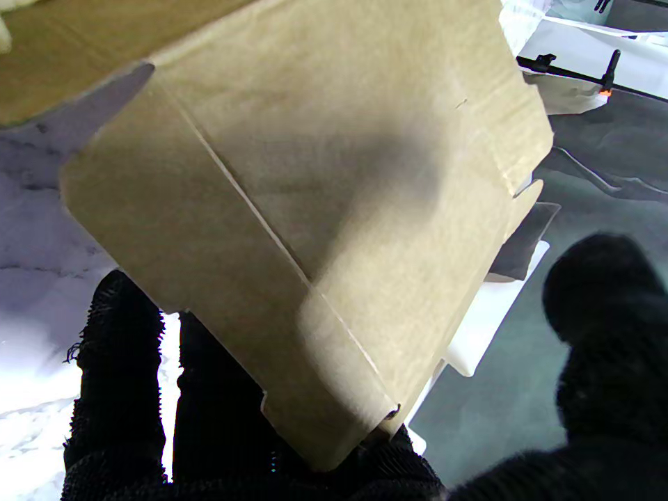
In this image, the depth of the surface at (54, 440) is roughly 0.132 metres.
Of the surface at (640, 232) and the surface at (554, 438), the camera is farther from the surface at (640, 232).
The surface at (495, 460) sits 0.546 metres from the camera.
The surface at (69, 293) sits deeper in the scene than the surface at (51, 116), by 0.022 metres.
